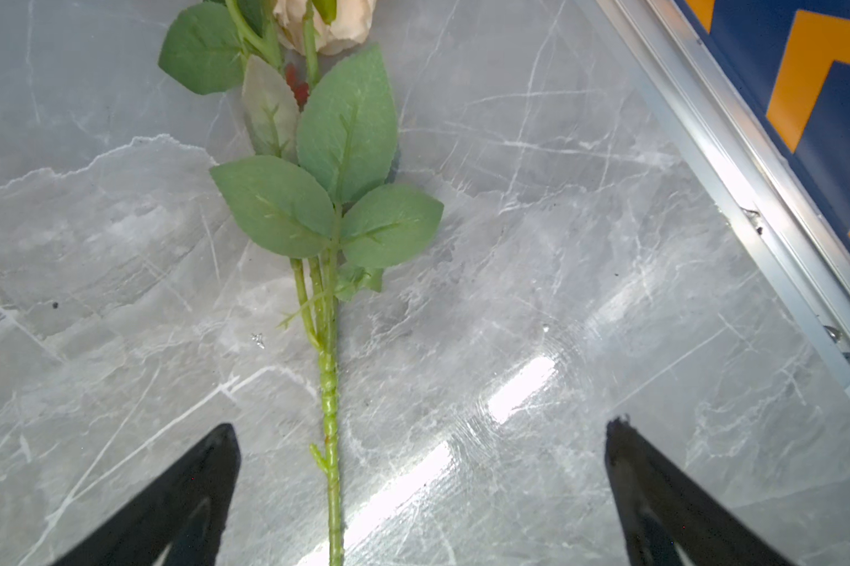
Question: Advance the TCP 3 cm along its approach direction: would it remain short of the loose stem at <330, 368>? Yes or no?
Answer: Yes

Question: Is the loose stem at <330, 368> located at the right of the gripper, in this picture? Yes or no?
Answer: No

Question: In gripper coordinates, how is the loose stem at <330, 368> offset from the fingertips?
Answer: Left 3.9 cm, down 2.7 cm, forward 5.0 cm

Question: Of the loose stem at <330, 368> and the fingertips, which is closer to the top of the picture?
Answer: The loose stem at <330, 368>

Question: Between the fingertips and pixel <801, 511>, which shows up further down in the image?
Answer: Pixel <801, 511>

